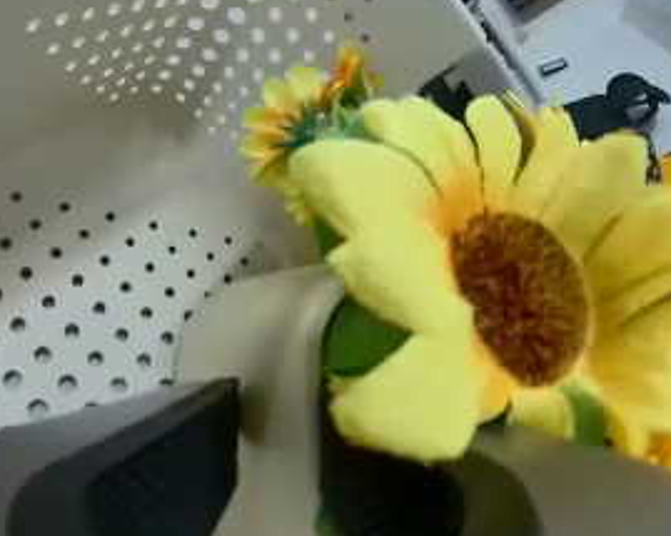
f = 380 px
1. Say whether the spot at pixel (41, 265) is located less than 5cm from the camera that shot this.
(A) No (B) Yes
(A) No
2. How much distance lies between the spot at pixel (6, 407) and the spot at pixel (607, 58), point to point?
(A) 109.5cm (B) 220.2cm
(B) 220.2cm
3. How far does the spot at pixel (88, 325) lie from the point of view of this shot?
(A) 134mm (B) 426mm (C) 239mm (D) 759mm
(A) 134mm
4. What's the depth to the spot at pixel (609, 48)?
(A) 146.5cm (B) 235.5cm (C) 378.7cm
(A) 146.5cm
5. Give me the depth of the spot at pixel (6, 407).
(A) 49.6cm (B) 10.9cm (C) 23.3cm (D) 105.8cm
(B) 10.9cm
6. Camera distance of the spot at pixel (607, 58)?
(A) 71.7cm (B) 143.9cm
(B) 143.9cm
